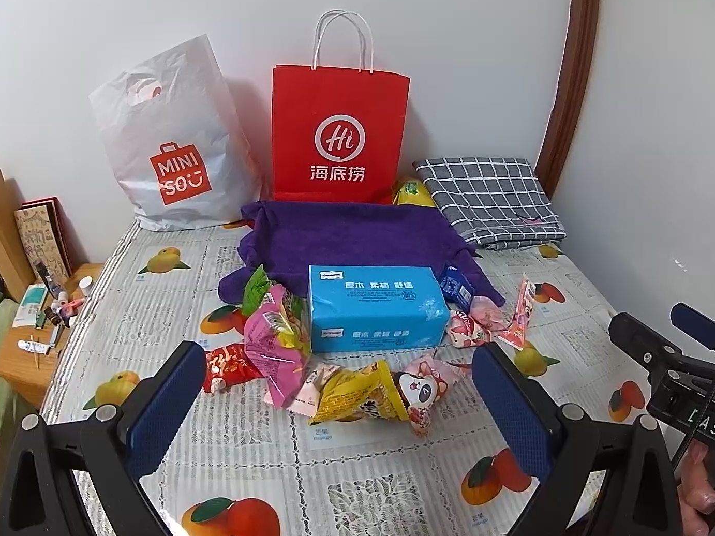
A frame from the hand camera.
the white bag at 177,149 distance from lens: 43.2 cm.
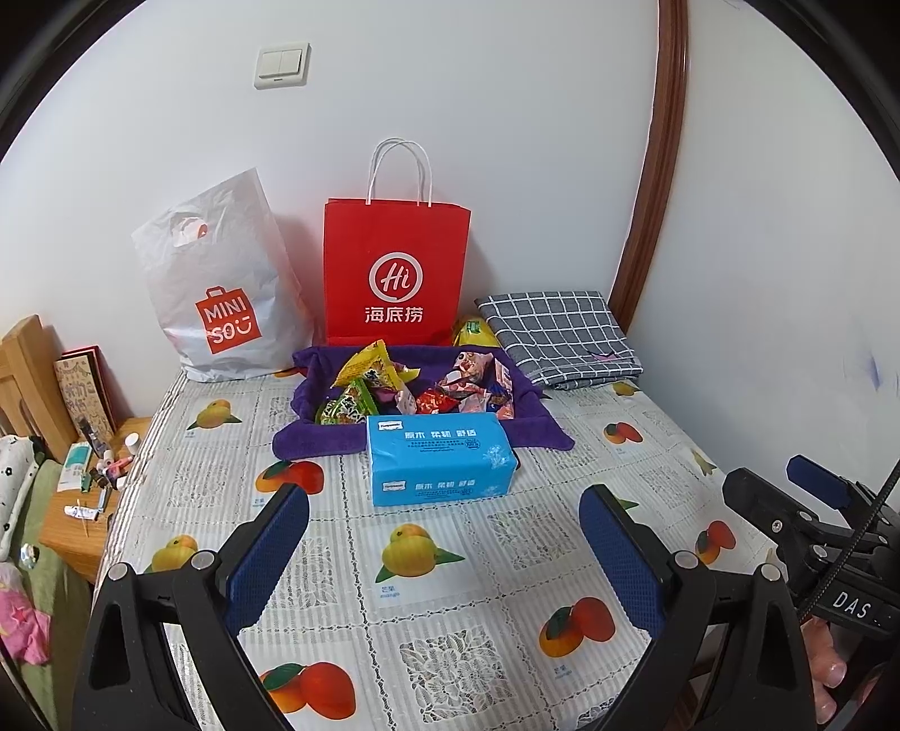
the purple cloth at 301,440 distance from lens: 38.1 cm.
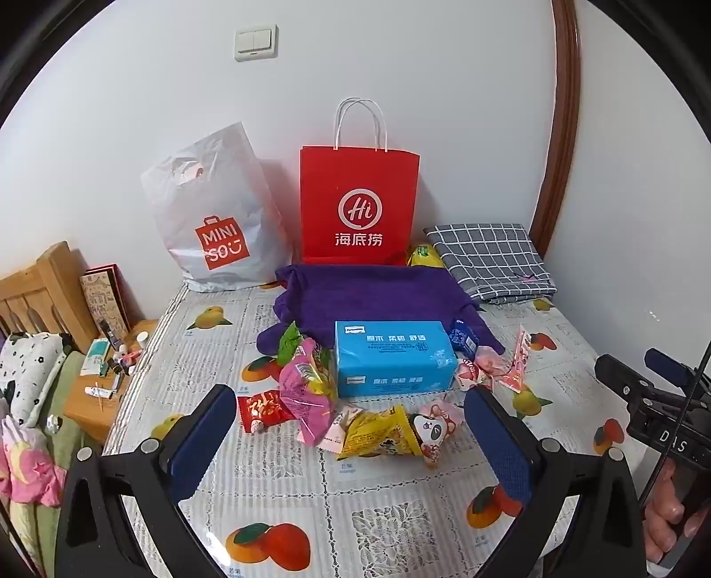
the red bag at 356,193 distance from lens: 48.2 cm.
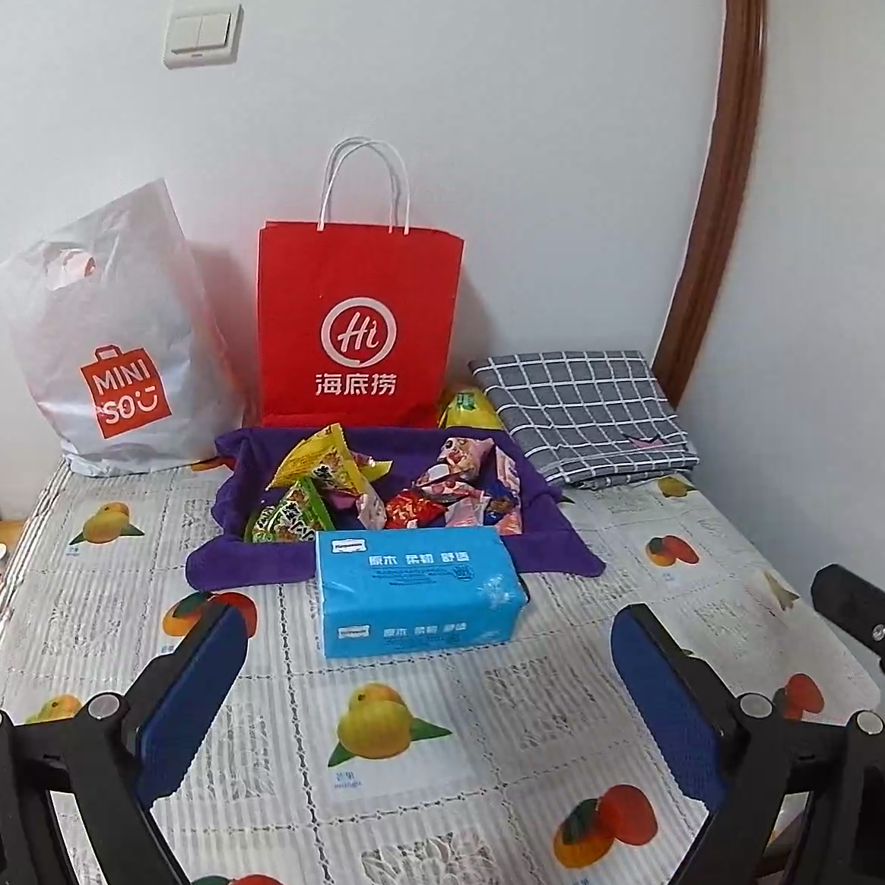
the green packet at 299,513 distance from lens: 40.7 cm.
